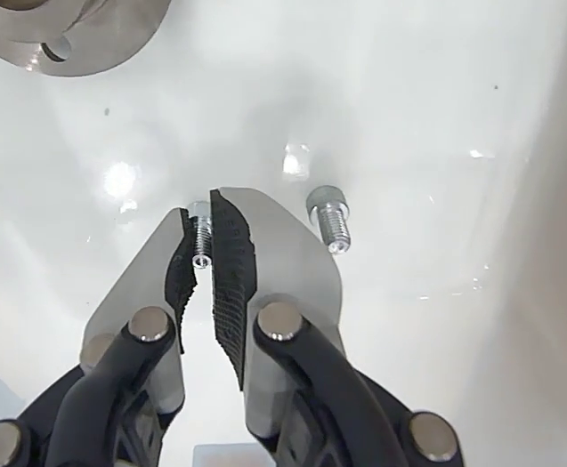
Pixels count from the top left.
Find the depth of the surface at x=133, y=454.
By my estimate, the surface at x=133, y=454 is 7.4 centimetres from the camera.
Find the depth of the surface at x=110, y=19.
By my estimate, the surface at x=110, y=19 is 8.7 centimetres from the camera.
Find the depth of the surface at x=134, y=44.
By my estimate, the surface at x=134, y=44 is 9.4 centimetres from the camera.
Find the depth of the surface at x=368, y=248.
By my estimate, the surface at x=368, y=248 is 15.8 centimetres from the camera.
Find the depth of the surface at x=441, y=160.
By my estimate, the surface at x=441, y=160 is 13.4 centimetres from the camera.
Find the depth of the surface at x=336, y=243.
By my estimate, the surface at x=336, y=243 is 12.6 centimetres from the camera.
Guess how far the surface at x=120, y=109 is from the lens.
The camera sees the surface at x=120, y=109 at a depth of 11.3 centimetres.
